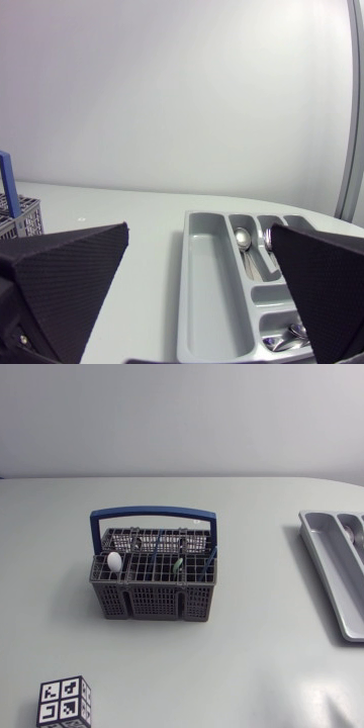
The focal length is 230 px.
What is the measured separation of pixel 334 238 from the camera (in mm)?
61

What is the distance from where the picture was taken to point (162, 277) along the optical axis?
1.195 feet

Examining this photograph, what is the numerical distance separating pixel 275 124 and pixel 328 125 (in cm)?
24.1

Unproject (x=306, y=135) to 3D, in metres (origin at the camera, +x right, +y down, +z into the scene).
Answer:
(0.475, -0.178, 0.774)

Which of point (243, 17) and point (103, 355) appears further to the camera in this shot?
point (243, 17)

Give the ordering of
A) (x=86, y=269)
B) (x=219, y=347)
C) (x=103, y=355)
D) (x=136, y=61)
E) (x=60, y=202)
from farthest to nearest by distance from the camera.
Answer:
(x=136, y=61), (x=60, y=202), (x=219, y=347), (x=103, y=355), (x=86, y=269)

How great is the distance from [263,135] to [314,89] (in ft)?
0.938

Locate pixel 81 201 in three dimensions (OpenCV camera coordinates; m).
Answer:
(-0.314, 0.064, 0.669)

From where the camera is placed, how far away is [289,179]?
82.2 cm

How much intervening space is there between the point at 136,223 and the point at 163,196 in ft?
0.727

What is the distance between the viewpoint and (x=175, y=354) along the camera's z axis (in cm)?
21.5

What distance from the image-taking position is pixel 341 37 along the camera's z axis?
2.142 feet

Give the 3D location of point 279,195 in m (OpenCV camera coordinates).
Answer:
(0.379, 0.056, 0.840)

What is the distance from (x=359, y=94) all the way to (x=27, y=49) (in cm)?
121.4

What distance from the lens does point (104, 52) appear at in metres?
0.684

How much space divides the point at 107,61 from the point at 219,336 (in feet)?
2.698

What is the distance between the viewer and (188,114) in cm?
75.6

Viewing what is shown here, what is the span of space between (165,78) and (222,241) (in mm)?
553

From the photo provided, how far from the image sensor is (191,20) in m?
0.658

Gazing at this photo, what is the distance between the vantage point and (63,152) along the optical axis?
784 mm

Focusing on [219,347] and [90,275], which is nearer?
[90,275]

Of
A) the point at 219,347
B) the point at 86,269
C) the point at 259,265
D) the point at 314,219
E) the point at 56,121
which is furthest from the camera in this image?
the point at 56,121

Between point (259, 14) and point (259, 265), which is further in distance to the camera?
point (259, 14)
